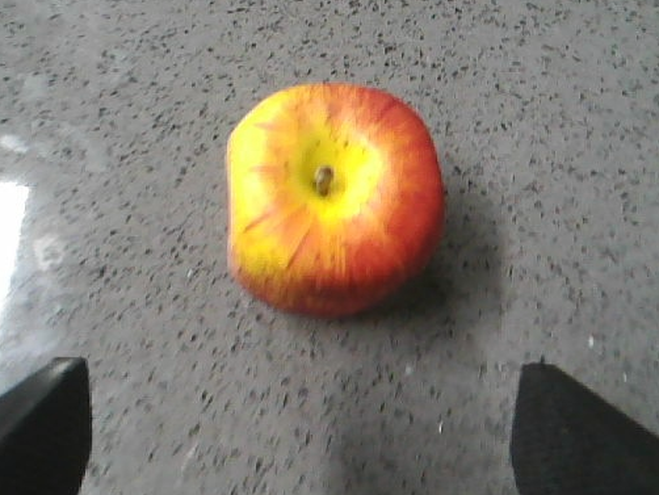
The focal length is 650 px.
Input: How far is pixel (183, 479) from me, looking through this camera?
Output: 22.0 centimetres
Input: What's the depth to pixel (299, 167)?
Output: 18.6 centimetres
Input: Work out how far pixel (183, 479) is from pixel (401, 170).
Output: 12.7 centimetres
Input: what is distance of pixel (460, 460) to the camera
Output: 22.6 centimetres
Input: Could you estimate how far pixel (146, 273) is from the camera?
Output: 23.9 centimetres
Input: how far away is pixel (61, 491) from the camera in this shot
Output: 10.4 centimetres
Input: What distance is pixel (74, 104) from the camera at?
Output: 25.6 centimetres
